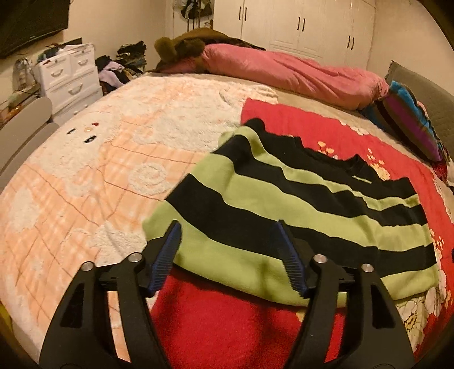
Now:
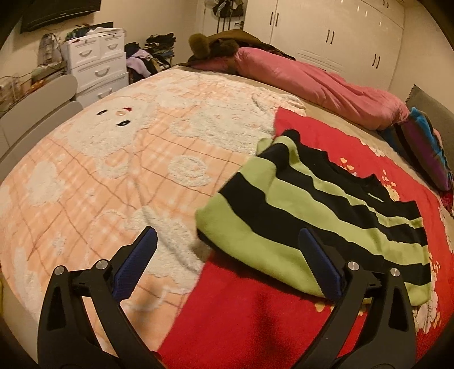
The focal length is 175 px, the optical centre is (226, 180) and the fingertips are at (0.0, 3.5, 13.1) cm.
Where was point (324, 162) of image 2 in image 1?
[297, 149]
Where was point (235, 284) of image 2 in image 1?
[196, 299]
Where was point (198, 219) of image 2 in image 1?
[145, 231]
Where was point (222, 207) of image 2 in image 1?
[170, 216]
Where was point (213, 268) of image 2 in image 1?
[171, 283]
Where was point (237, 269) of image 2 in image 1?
[197, 282]
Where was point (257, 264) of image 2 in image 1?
[216, 276]
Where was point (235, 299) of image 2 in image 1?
[197, 315]
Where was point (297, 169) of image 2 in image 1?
[263, 161]
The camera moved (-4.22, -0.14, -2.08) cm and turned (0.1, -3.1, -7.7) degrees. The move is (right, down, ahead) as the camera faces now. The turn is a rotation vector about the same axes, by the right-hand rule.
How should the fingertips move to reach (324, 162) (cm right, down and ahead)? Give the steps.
Same point in image 1: (297, 149)
Lens distortion: too large to triangulate
Estimated depth ≈ 29.7 cm
Right of the camera ≈ 18.7 cm
Down from the camera ≈ -3.5 cm
From the fingertips = (right, down, depth) − fingertips = (18.7, -3.5, 29.7) − (0.0, 3.5, 13.1) = (18.7, -7.0, 16.6) cm
Between the fingers? no
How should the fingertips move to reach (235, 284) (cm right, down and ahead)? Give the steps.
Same point in image 1: (196, 299)
Lens distortion: too large to triangulate
Estimated depth ≈ 15.0 cm
Right of the camera ≈ 0.9 cm
Down from the camera ≈ 10.2 cm
From the fingertips = (right, down, depth) − fingertips = (0.9, 10.2, 15.0) − (0.0, 3.5, 13.1) = (0.9, 6.7, 1.9) cm
Between the fingers? no
